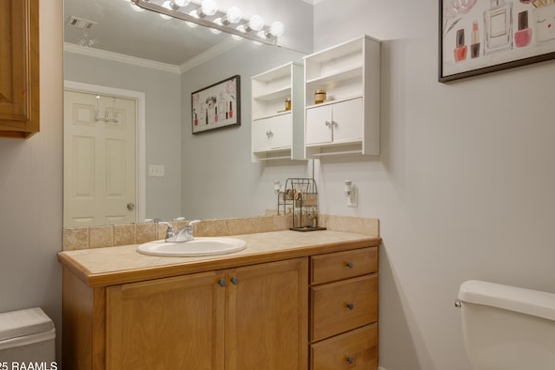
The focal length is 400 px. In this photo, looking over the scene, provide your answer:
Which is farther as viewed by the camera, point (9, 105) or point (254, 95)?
point (254, 95)

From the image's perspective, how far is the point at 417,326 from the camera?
2060 mm

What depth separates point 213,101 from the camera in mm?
2252

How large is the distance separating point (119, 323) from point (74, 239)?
59 cm

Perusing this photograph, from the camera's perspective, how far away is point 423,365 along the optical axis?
2.03 m

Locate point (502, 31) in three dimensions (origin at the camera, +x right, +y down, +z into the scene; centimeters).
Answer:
(98, -66, 172)

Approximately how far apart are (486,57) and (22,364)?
2.21 meters

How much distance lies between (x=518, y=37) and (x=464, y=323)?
1212 mm

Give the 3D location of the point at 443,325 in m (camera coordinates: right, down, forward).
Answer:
(0.81, 0.69, 1.95)

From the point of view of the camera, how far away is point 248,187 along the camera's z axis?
7.84 feet

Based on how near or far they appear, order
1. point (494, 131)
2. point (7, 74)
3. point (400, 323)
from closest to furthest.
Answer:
point (7, 74) < point (494, 131) < point (400, 323)

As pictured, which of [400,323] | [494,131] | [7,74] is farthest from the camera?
[400,323]

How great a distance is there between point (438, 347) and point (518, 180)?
2.95 feet

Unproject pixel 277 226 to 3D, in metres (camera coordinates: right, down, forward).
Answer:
(0.00, 0.26, 2.50)

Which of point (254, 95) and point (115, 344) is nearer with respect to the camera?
point (115, 344)

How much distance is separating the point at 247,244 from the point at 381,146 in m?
0.94

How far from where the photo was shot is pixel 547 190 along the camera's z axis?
63.6 inches

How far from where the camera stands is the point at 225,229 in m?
2.26

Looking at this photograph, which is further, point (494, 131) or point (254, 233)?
point (254, 233)

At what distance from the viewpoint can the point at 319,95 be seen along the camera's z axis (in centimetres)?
243

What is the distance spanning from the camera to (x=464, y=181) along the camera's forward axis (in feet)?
6.14

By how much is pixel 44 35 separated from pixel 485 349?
7.27 ft

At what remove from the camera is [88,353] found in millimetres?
1346
